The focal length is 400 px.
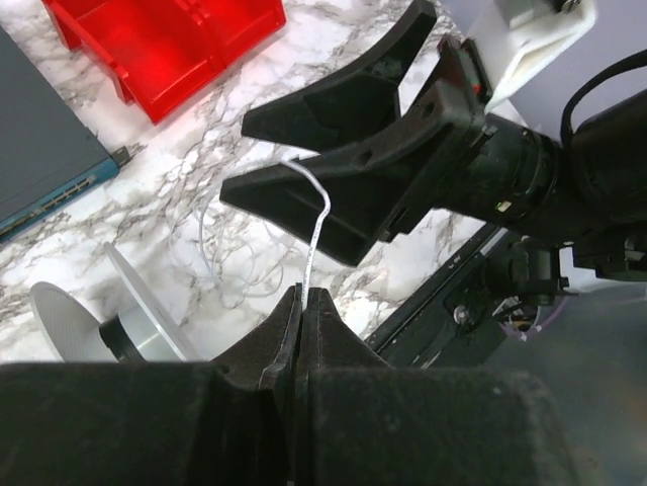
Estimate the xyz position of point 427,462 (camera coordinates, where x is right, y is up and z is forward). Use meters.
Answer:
(0.008, -0.016, 0.030)

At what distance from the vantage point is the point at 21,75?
0.427 m

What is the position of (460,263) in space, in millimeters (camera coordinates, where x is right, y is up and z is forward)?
(210, -25, 618)

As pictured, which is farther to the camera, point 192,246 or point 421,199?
point 192,246

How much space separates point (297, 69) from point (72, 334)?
0.456 metres

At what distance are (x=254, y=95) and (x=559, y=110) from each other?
1.752 ft

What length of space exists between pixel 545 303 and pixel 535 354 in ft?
0.555

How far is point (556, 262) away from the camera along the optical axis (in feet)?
1.604

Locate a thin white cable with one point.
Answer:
[318, 227]

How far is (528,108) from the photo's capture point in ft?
2.404

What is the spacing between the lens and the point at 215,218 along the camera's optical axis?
512mm

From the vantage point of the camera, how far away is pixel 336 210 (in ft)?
0.662

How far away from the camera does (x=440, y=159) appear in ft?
0.525

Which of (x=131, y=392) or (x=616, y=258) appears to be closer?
(x=131, y=392)

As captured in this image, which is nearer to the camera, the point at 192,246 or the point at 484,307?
the point at 192,246

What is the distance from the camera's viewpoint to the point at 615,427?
2.150 ft

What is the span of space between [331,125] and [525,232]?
13.1cm

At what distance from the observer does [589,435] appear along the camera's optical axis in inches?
25.07
